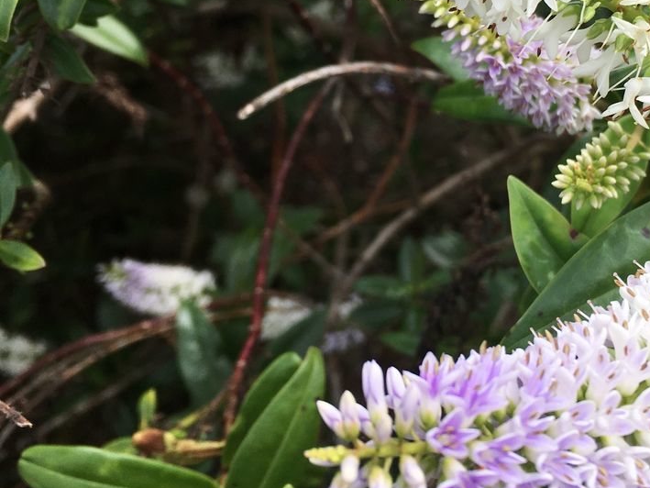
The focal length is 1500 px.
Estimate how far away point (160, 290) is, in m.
0.43
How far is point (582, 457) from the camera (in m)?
0.21
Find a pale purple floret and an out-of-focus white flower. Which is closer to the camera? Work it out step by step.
Pale purple floret: pixel (569, 412), depth ≈ 21.6 cm
Out-of-focus white flower: pixel (155, 285), depth ≈ 42.8 cm
Comparison: 21.6 < 42.8
Closer: pale purple floret
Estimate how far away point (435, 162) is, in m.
0.52
